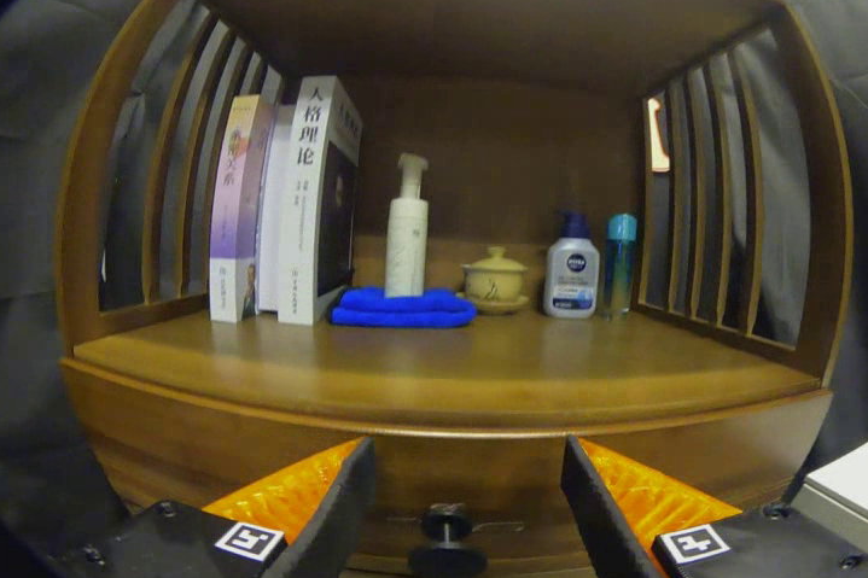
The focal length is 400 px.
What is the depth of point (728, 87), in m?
0.301
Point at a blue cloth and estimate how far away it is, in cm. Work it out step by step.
Location: (367, 310)
Edge pixels: (337, 306), (475, 309)
Size in pixels = sqrt((475 - 337)^2 + (309 - 306)^2) = 138 px
True size ≈ 12.7 cm
Depth = focal length * true size / size in pixels = 400 * 12.7 / 138 = 36.8 cm
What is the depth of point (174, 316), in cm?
28.3
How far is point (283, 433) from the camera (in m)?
0.161
